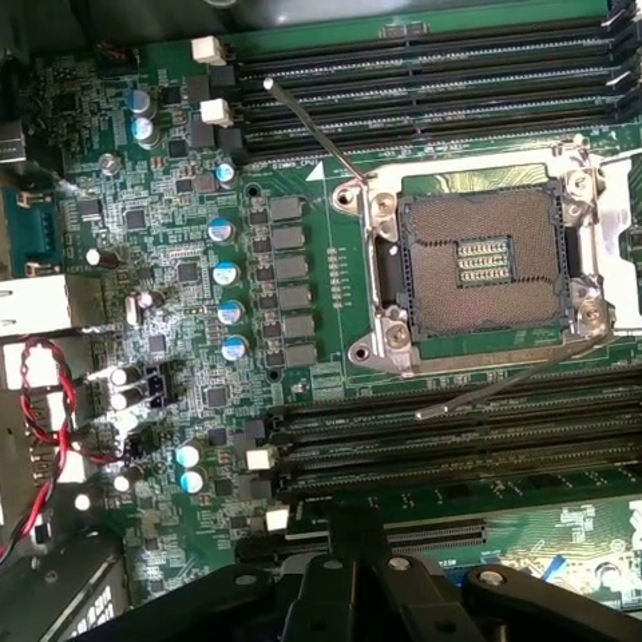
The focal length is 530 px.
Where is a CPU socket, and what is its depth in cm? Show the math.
Location: (504, 246)
Edges: (367, 273), (617, 244)
Span in the image = sqrt((617 - 367)**2 + (273 - 244)**2) = 252 px
Real span ~ 8.6 cm
Distance = focal length * real span / span in the image = 530 * 8.6 / 252 = 18.1 cm
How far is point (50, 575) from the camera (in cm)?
17.0
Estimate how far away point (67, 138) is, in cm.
18.8
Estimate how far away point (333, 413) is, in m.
0.191
